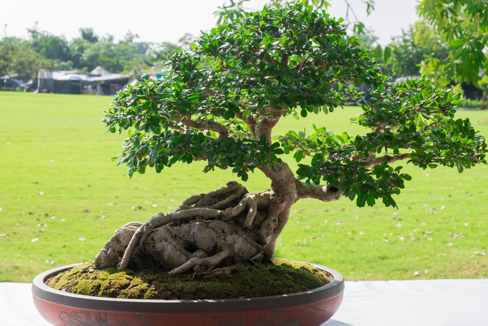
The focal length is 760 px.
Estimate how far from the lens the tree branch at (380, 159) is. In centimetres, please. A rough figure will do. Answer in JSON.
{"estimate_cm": 117}
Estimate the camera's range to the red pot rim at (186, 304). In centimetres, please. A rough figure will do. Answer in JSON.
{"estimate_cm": 99}
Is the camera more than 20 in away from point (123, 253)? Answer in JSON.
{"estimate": true}
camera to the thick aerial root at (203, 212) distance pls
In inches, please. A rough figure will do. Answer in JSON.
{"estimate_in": 47}
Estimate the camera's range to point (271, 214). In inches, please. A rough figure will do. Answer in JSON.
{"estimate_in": 49}
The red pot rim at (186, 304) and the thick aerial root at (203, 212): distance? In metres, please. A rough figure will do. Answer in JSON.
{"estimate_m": 0.22}
